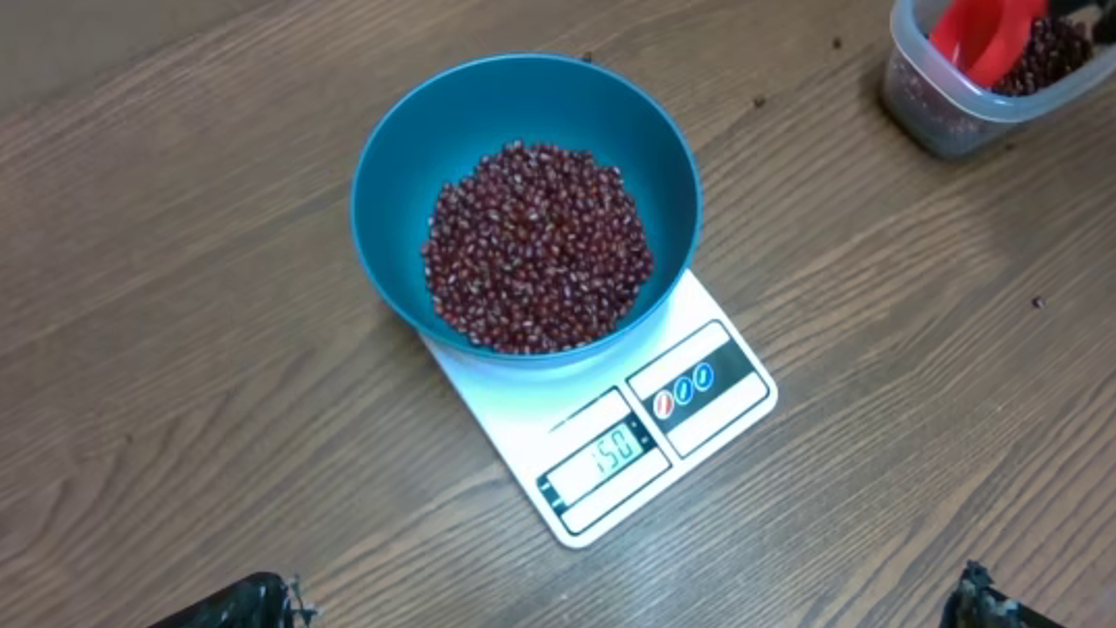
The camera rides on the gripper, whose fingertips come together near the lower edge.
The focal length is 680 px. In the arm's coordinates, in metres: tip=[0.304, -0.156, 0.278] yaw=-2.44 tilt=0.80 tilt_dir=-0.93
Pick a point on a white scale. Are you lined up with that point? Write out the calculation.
White scale: pixel (604, 425)
Going straight down, the gripper lands at: (587, 613)
Gap right in the picture ~ 0.006 m
Gap up in the picture ~ 0.098 m
Picture right, in the arm's axes = (cos(yaw), sin(yaw)) = (cos(-2.44), sin(-2.44)) = (-0.764, -0.645)
Picture up, in the arm's axes = (-sin(yaw), cos(yaw)) = (0.645, -0.764)
Move = gap right * picture right + gap up * picture up = 0.006 * (-0.764, -0.645) + 0.098 * (0.645, -0.764) = (0.059, -0.079) m
Target = tip + move = (0.304, -0.156) + (0.059, -0.079) = (0.363, -0.235) m
Distance to move = sqrt(0.059**2 + (-0.079)**2) = 0.099 m
Lined up (within 0.02 m)? 0.099 >= 0.02, so no
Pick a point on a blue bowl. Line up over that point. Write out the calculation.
Blue bowl: pixel (515, 96)
Going straight down, the gripper lands at: (587, 613)
Gap right in the picture ~ -0.049 m
Gap up in the picture ~ 0.263 m
Picture right, in the arm's axes = (cos(yaw), sin(yaw)) = (cos(-2.44), sin(-2.44)) = (-0.764, -0.645)
Picture up, in the arm's axes = (-sin(yaw), cos(yaw)) = (0.645, -0.764)
Move = gap right * picture right + gap up * picture up = -0.049 * (-0.764, -0.645) + 0.263 * (0.645, -0.764) = (0.207, -0.169) m
Target = tip + move = (0.304, -0.156) + (0.207, -0.169) = (0.511, -0.325) m
Distance to move = sqrt(0.207**2 + (-0.169)**2) = 0.267 m
Lined up before moving (within 0.02 m)? 0.267 >= 0.02, so no
